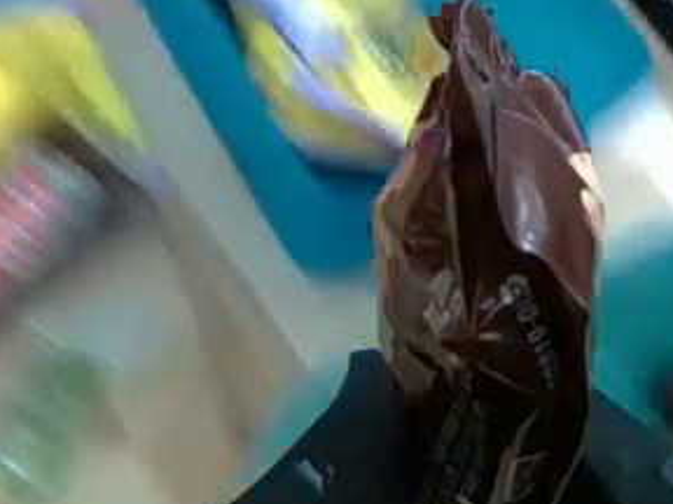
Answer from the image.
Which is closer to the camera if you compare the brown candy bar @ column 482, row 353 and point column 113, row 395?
the brown candy bar @ column 482, row 353

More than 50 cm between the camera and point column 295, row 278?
no

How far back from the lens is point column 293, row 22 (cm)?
27.4 cm

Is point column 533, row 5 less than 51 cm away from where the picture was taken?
yes

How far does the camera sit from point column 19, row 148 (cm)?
24.4 cm

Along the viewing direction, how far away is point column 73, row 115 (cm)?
25.8 cm

